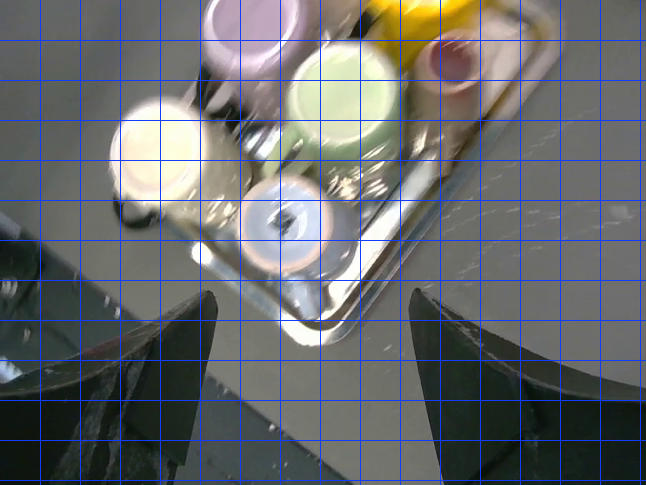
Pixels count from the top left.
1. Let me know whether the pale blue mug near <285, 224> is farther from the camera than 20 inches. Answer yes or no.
No.
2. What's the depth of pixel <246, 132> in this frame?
That's 14.7 inches.
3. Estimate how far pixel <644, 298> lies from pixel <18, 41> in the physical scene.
Straight line: 25.9 inches.
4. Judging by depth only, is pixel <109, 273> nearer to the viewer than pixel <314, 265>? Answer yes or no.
No.
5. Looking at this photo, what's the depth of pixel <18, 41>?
Pixel <18, 41> sits about 17.0 inches away.
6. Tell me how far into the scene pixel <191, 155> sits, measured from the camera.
Close to 11.4 inches.
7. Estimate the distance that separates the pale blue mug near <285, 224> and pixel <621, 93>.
That's roughly 11.8 inches.
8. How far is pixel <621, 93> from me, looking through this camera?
Depth: 12.7 inches.
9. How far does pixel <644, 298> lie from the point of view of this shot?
12.1 inches or so.
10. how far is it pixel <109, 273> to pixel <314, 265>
They're about 9.5 inches apart.
